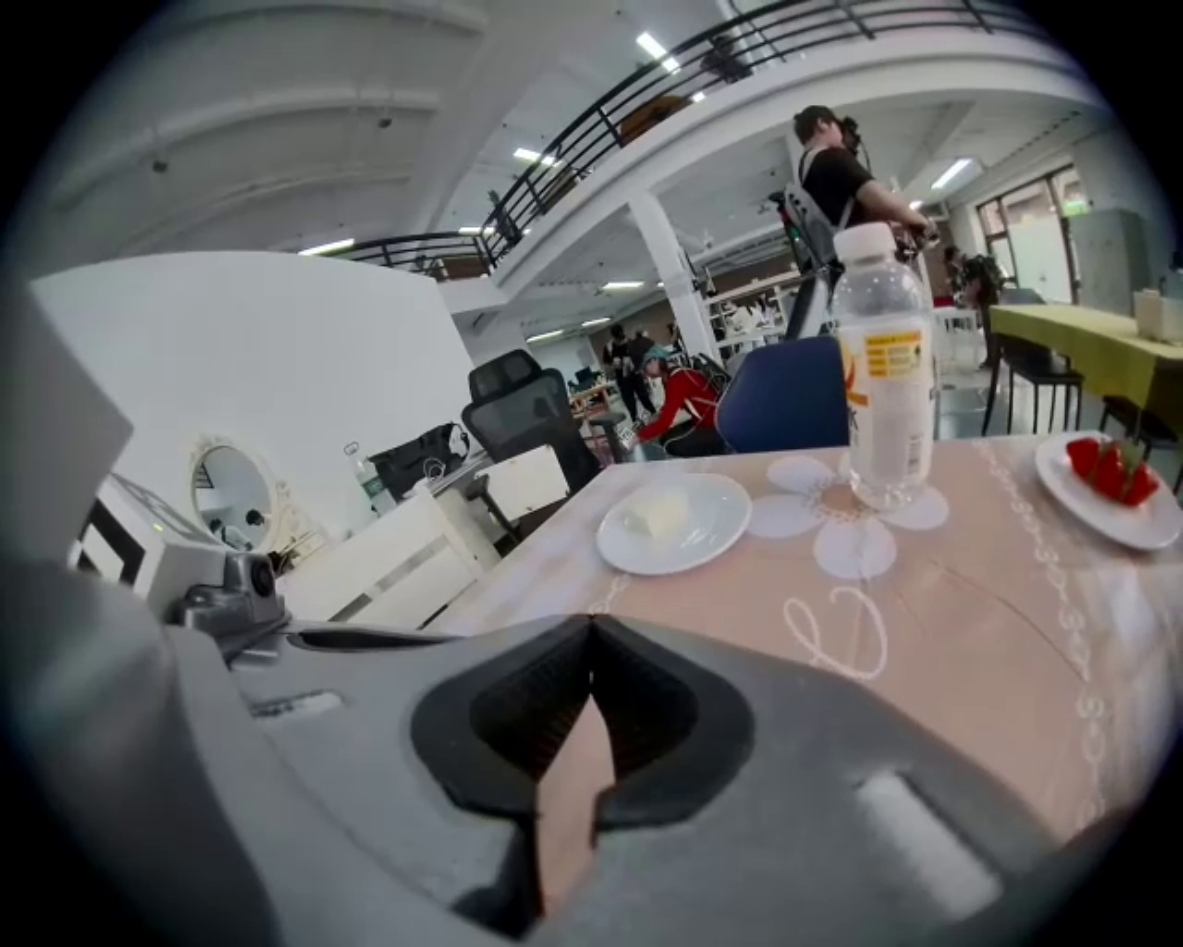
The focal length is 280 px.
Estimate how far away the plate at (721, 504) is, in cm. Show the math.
True size: about 15.0 cm
Opposite edges: (601, 554), (747, 496)
Apparent size = sqrt((747 - 601)^2 + (554 - 496)^2) = 157 px
Depth = focal length * true size / apparent size = 280 * 15.0 / 157 = 26.8 cm
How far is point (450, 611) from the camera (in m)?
0.270
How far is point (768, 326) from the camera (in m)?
2.148
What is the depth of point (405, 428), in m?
1.466
